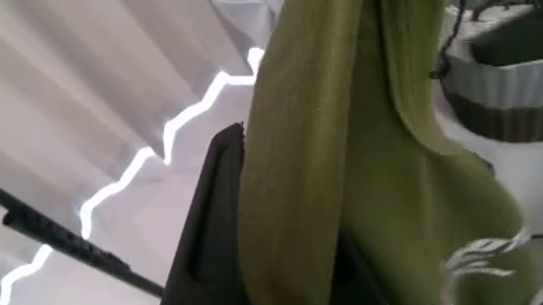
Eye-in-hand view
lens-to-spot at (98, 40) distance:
124 centimetres
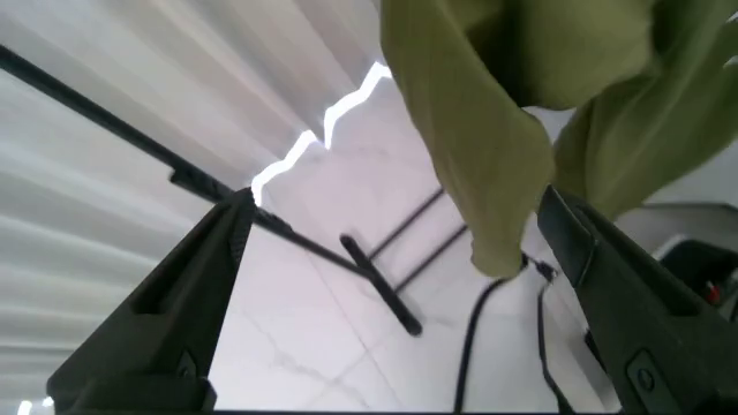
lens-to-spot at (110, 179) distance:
119 centimetres
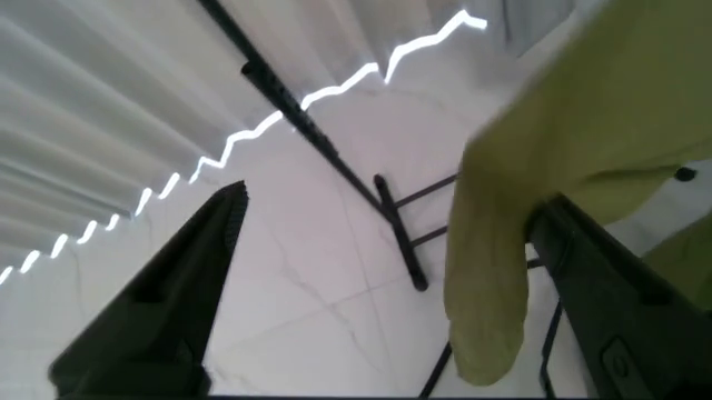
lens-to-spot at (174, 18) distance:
106 centimetres
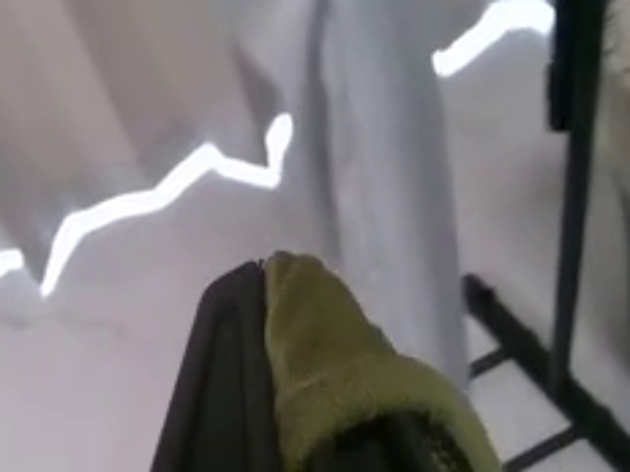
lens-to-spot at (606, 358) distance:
119 centimetres
